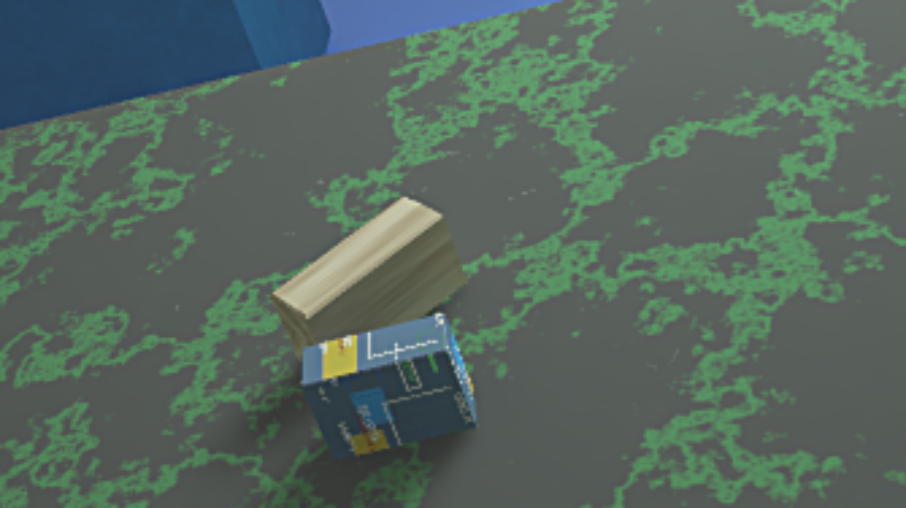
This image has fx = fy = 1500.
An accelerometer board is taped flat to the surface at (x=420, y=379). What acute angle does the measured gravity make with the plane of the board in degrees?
0
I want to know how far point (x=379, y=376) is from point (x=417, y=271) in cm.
9
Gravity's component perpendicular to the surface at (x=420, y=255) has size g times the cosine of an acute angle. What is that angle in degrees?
89
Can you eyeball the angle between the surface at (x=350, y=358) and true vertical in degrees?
89
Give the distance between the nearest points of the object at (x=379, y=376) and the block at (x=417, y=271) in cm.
2
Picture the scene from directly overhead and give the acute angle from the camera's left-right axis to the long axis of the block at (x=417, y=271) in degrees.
41
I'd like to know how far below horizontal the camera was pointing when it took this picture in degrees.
36
